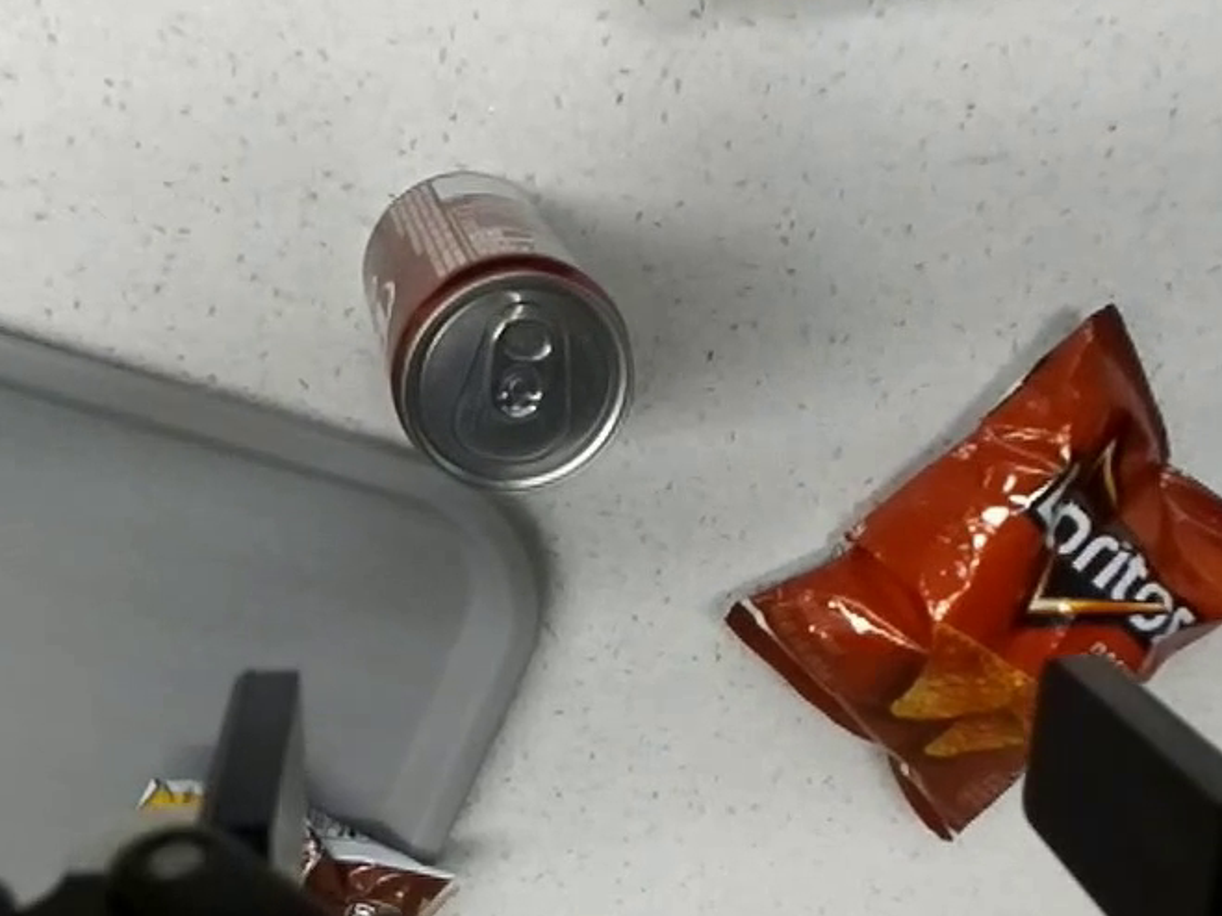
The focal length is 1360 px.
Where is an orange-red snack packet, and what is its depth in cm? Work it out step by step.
Pixel: (1046, 549)
Edge pixels: (836, 721), (1169, 463)
Size in pixels = sqrt((1169 - 836)**2 + (721 - 463)**2) = 421 px
True size ~ 13.3 cm
Distance = focal length * true size / size in pixels = 1360 * 13.3 / 421 = 43.0 cm
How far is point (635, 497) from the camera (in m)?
0.44
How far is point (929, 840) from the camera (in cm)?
52.3
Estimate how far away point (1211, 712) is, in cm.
50.6
